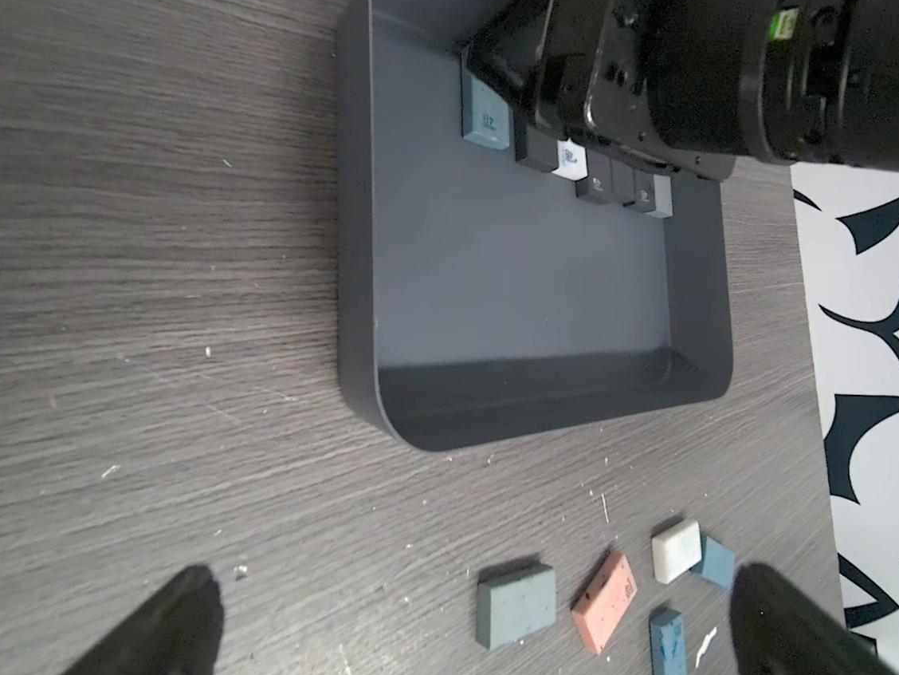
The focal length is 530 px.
what correction lines the end effector up with the eraser located at (598, 611)? horizontal and vertical
Report lengths in mm. Write numbers in words. Answer: right: seventy-three millimetres / down: one hundred eighty-eight millimetres
